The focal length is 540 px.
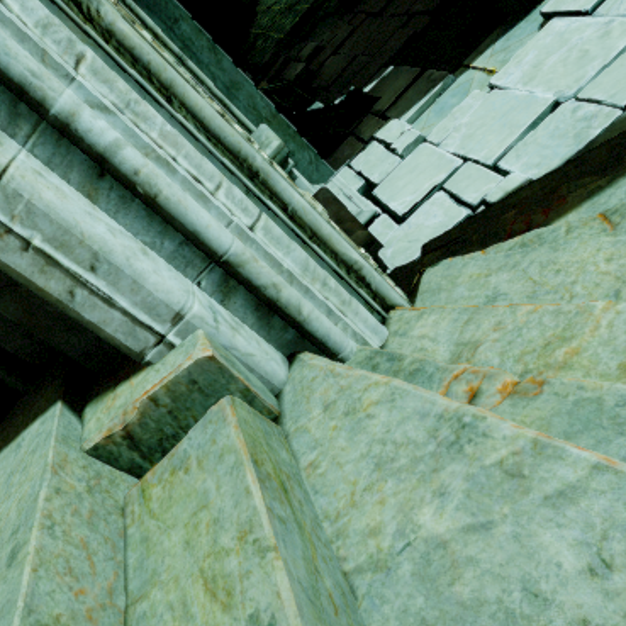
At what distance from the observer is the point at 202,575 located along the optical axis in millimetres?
1211

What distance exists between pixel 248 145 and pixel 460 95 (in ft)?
15.9

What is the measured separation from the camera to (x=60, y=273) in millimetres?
1560

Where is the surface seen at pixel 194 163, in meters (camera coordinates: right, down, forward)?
(-0.43, -0.52, 1.93)

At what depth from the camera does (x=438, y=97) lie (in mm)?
6690

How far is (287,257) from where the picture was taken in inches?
85.9

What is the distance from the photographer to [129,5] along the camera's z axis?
5466mm

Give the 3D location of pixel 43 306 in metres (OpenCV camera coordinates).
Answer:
(-0.94, -0.02, 1.78)

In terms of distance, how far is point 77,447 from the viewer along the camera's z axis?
1.73 metres

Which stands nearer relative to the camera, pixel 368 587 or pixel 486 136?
pixel 368 587

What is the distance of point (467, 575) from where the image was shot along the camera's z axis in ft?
3.62

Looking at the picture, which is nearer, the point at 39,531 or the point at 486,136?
the point at 39,531

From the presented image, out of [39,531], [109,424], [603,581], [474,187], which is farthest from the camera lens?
[474,187]

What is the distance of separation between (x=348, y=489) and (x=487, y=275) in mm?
1492

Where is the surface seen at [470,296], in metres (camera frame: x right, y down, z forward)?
(0.69, -0.06, 2.61)

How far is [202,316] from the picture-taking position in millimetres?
1761

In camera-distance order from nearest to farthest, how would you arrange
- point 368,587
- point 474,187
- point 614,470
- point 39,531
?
1. point 614,470
2. point 368,587
3. point 39,531
4. point 474,187

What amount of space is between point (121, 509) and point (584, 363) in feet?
4.97

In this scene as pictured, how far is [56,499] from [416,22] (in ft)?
28.5

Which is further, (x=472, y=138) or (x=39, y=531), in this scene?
(x=472, y=138)

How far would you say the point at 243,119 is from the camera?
624 cm

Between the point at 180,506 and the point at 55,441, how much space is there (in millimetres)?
534

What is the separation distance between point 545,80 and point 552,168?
1.21 m
